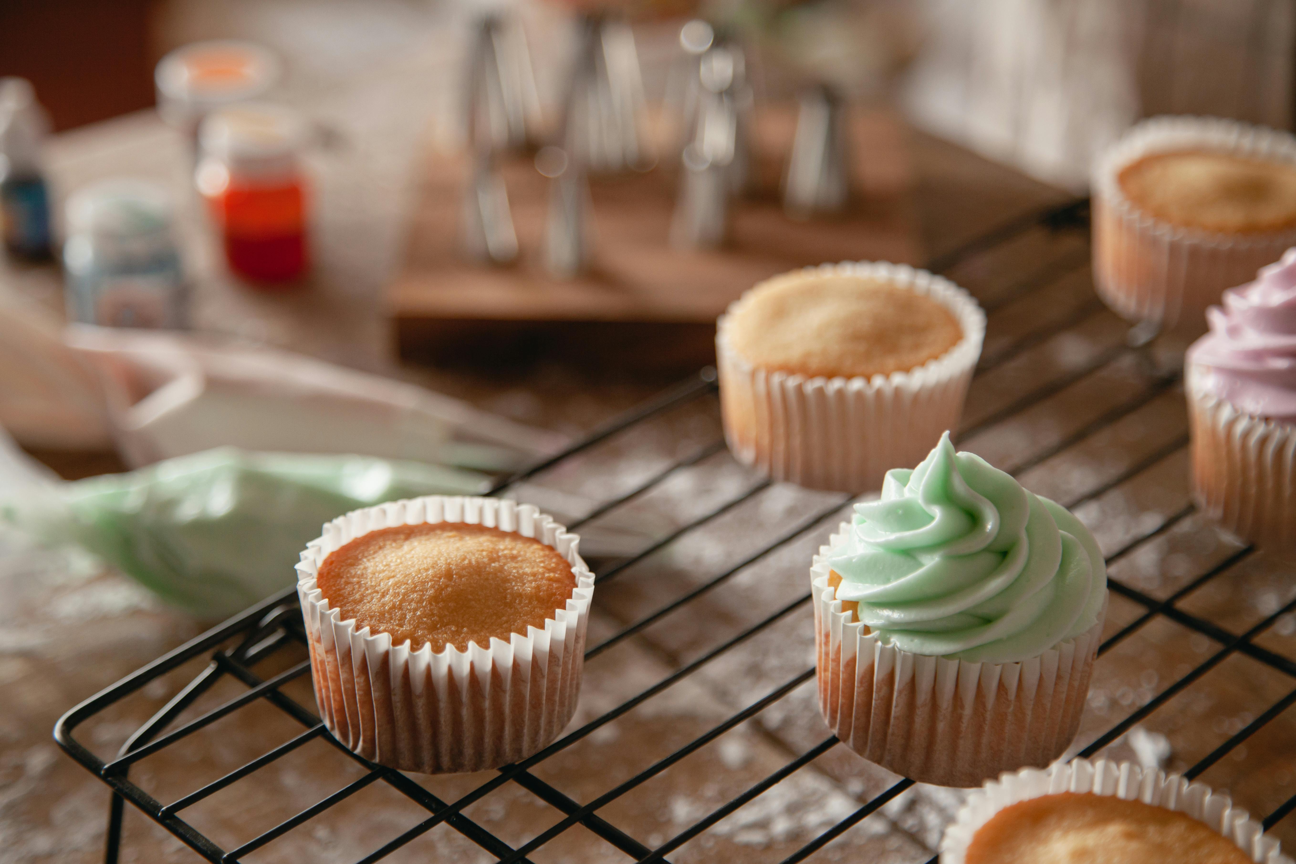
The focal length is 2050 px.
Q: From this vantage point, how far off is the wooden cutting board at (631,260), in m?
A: About 0.700 m
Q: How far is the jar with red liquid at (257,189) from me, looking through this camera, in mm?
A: About 706 mm
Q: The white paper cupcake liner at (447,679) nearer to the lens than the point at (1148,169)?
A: Yes
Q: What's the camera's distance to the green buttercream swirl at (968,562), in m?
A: About 0.465 m
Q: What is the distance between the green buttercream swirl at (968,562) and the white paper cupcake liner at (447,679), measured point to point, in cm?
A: About 12.1 cm
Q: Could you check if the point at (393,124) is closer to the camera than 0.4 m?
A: No
